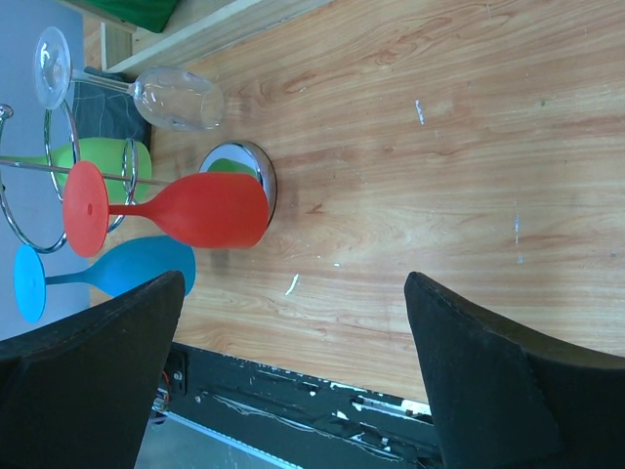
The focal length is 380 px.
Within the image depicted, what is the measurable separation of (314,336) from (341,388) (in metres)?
0.066

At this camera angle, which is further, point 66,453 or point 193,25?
point 193,25

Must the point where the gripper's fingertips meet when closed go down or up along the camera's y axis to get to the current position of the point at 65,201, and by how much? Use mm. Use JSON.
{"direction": "up", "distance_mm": 45}

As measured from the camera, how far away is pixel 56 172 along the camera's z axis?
0.363 m

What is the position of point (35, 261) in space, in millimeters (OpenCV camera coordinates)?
(-258, 28, 353)

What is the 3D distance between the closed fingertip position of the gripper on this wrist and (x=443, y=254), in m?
0.260

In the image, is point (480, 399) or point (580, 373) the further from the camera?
point (480, 399)

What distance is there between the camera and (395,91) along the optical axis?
397 millimetres

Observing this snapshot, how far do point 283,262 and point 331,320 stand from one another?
0.098 m

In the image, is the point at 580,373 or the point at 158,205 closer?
the point at 580,373

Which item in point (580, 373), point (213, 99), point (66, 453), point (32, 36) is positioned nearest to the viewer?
point (580, 373)

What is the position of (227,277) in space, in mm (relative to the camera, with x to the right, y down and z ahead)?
(-120, 67, 552)

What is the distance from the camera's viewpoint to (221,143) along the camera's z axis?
1.822 feet

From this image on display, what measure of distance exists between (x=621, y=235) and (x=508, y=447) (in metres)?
0.297

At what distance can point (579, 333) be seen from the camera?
306 mm

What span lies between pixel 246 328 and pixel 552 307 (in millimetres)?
369

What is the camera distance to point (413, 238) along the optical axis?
15.26 inches

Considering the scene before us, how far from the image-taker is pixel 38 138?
31.14 inches

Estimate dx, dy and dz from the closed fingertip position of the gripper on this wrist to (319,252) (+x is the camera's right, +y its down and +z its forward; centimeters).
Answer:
(1.9, 0.5, 30.7)

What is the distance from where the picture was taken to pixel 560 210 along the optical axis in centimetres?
31.3

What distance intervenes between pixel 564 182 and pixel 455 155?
9.4cm

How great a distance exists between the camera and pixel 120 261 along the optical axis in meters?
0.419

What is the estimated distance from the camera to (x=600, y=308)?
0.298m

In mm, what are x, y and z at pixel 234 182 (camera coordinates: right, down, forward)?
(-75, -50, 381)

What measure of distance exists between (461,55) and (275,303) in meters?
0.351

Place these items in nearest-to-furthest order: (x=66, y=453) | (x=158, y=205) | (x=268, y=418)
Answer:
(x=66, y=453), (x=158, y=205), (x=268, y=418)

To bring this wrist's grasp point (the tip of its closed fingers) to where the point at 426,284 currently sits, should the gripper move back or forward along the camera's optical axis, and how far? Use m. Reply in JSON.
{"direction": "back", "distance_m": 0.022}
